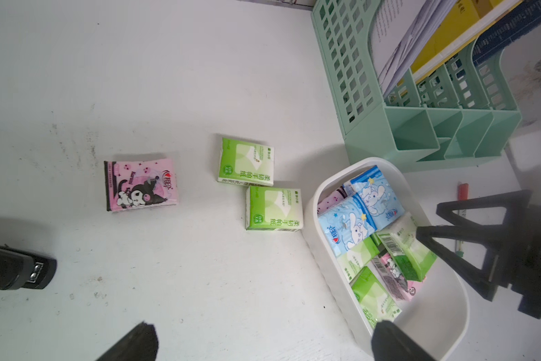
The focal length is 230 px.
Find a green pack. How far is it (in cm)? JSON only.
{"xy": [246, 158], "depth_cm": 30.6}
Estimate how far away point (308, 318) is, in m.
0.308
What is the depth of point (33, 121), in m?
0.271
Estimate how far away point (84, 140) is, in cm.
28.2
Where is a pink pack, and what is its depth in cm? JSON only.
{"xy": [141, 183], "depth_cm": 26.1}
